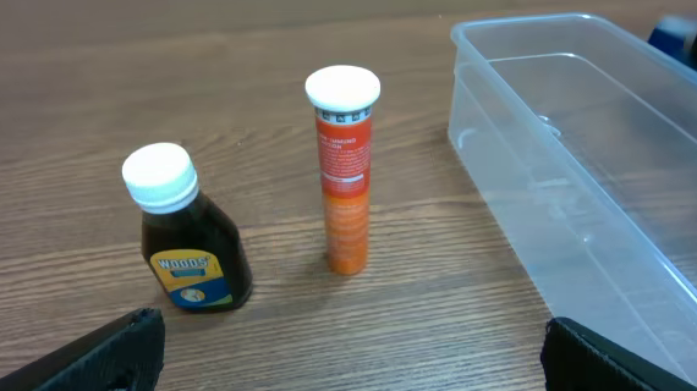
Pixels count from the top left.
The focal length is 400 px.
> Distance of pixel (28,244) from the lens?
11.4 in
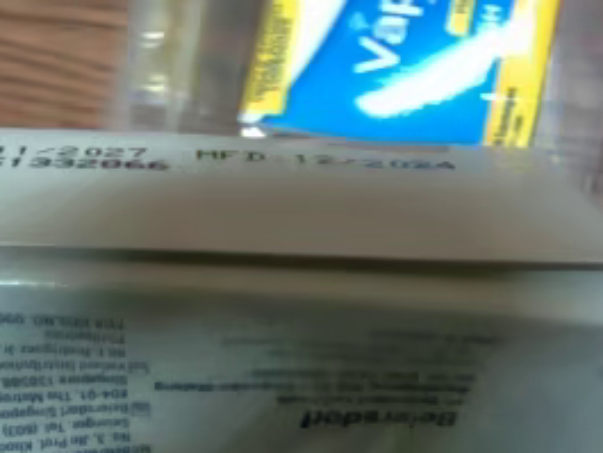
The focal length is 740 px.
> Distance of pixel (287,237) from the lens?
2.3 in
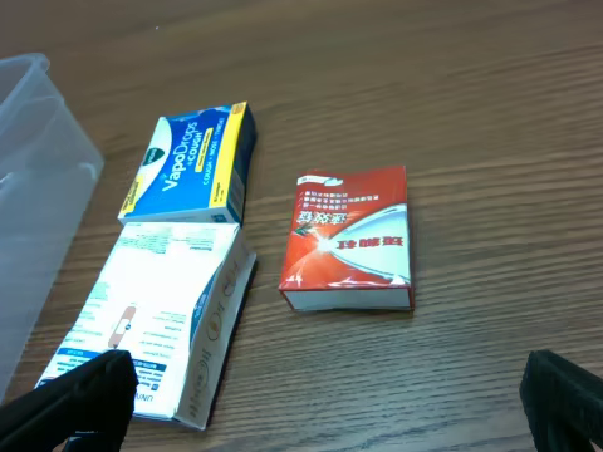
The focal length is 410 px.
> Distance of pixel (228,342) from the lens?
9.1 in
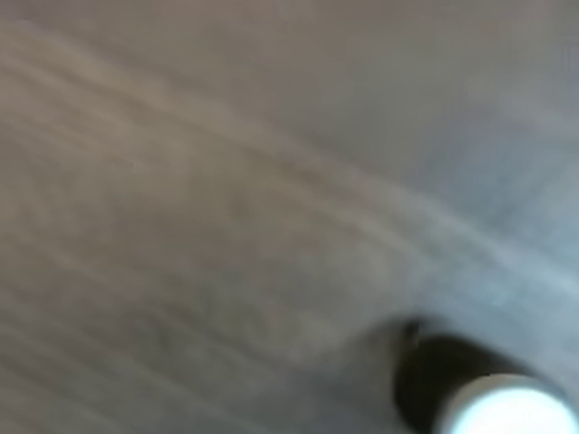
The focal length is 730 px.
> Distance of pixel (52,370) from the lens?
10.5 in
